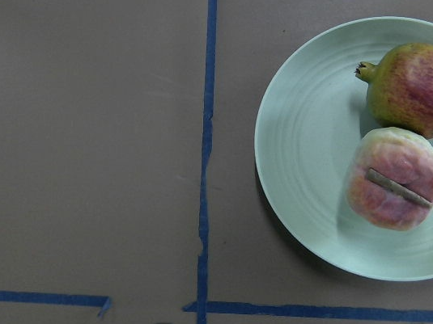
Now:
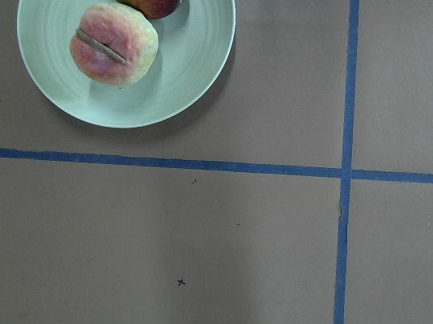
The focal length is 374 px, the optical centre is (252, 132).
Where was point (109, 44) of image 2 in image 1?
[409, 185]
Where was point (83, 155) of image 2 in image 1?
[335, 309]
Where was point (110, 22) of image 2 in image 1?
[415, 159]
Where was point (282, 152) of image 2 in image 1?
out of view
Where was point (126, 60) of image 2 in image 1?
[432, 203]
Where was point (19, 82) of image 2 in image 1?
[245, 218]
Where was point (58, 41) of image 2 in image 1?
[293, 168]
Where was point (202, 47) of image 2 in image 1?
out of view
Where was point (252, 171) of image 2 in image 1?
out of view
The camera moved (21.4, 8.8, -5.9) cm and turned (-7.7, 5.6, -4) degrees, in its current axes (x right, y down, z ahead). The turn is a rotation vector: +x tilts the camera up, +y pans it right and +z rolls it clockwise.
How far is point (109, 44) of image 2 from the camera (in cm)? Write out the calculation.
In image 1: (409, 185)
Lens distortion: small
With the camera's turn undone = (409, 185) rotated by (7.7, -5.6, 4) degrees = (364, 143)
Disparity in x = 364 - 109 = 255 px
Pixels from centre = 364 - 252 = 112 px
Depth = (focal length · move right - pixels from centre · move ahead) / disparity = (374 · 21.4 - 112 · (-5.9)) / 255 = (8003.6 - (-660.8)) / 255 = 8664.4 / 255 = 34.0 cm
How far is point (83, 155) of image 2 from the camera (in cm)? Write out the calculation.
In image 1: (335, 309)
Lens distortion: small
With the camera's turn undone = (335, 309) rotated by (7.7, -5.6, 4) degrees = (284, 252)
Disparity in x = 284 - 83 = 201 px
Pixels from centre = 284 - 252 = 32 px
Depth = (focal length · move right - pixels from centre · move ahead) / disparity = (374 · 21.4 - 32 · (-5.9)) / 201 = (8003.6 - (-188.8)) / 201 = 8192.4 / 201 = 40.8 cm
